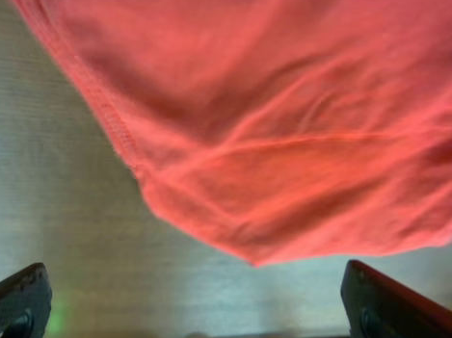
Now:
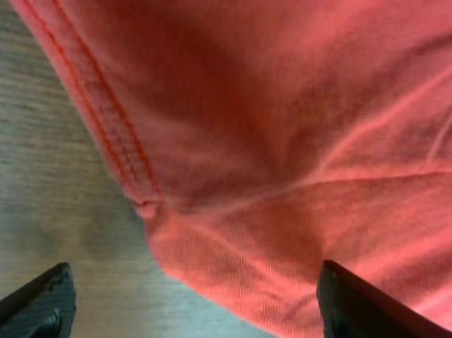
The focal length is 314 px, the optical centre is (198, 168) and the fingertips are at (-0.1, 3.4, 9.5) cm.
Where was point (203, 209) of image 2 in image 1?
[169, 169]
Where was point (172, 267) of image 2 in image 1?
[157, 208]
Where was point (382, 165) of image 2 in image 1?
[270, 137]
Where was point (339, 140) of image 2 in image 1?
[237, 125]
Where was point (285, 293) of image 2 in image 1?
[229, 222]
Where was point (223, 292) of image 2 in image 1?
[191, 224]
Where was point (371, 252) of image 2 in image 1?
[281, 193]
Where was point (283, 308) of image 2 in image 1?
[230, 232]
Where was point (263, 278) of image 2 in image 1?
[214, 213]
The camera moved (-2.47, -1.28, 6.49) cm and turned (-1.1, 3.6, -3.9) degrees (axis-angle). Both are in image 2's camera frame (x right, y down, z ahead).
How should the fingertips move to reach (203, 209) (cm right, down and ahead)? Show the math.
Same point in image 1: (169, 169)
Lens distortion: small
Corrected for the turn = (169, 169) rotated by (1.1, -3.6, 3.9) degrees = (149, 160)
Shift in x = 149 - 203 = -54 px
Pixels from centre = 149 - 198 = -49 px
Depth = (focal length * move right - pixels from centre * move ahead) / shift = (314 * (-2.47) - (-49) * 6.49) / (-54) = (-775.58 - (-318.01)) / (-54) = -457.57 / (-54) = 8.5 cm
Right of the camera = (x - centre x) * depth / focal length = (203 - 198) * 8.5 / 314 = 0.1 cm
Down from the camera = (y - centre y) * depth / focal length = (209 - 168) * 8.5 / 314 = 1.1 cm
From the fingertips = (right, down, depth) - fingertips = (0.1, 1.1, 8.5) - (-0.1, 3.4, 9.5) = (0.2, -2.3, -1.0) cm
Between the fingers? no
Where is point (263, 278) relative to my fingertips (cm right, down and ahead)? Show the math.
Same point in image 1: (214, 213)
Lens distortion: small
Corrected for the turn = (214, 213) rotated by (1.1, -3.6, 3.9) degrees = (191, 207)
Shift in x = 191 - 263 = -72 px
Pixels from centre = 191 - 198 = -7 px
Depth = (focal length * move right - pixels from centre * move ahead) / shift = (314 * (-2.47) - (-7) * 6.49) / (-72) = (-775.58 - (-45.43)) / (-72) = -730.15 / (-72) = 10.1 cm
Right of the camera = (x - centre x) * depth / focal length = (263 - 198) * 10.1 / 314 = 2.1 cm
Down from the camera = (y - centre y) * depth / focal length = (278 - 168) * 10.1 / 314 = 3.5 cm
From the fingertips = (right, down, depth) - fingertips = (2.1, 3.5, 10.1) - (-0.1, 3.4, 9.5) = (2.2, 0.1, 0.6) cm
Between the fingers? maybe
